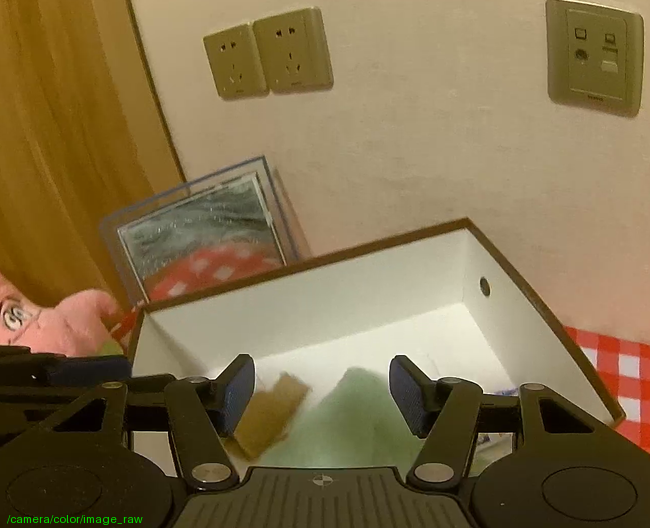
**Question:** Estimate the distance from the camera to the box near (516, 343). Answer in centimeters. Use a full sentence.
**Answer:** The camera is separated from the box near (516, 343) by 30.8 centimeters.

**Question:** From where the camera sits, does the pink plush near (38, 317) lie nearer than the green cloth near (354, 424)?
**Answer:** no

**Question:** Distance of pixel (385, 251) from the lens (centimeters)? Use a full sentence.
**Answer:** In camera coordinates, pixel (385, 251) has a depth of 36.0 centimeters.

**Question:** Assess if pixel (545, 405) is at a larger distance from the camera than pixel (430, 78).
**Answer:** no

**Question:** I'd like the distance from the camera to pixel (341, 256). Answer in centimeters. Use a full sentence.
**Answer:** The depth at pixel (341, 256) is 35.8 centimeters.

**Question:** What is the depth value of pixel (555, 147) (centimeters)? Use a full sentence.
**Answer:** From the look of it, pixel (555, 147) is 28.2 centimeters from the camera.

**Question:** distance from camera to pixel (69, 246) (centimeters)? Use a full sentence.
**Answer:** In this image, the depth of pixel (69, 246) is roughly 43.6 centimeters.

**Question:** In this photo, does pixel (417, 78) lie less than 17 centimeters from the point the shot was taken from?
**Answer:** no

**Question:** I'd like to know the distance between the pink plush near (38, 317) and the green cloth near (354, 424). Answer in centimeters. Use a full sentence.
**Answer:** Taking depth into account, the pink plush near (38, 317) and the green cloth near (354, 424) are 35.0 centimeters apart.

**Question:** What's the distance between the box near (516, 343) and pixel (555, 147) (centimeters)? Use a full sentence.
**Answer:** The distance of the box near (516, 343) from pixel (555, 147) is about 18.0 centimeters.

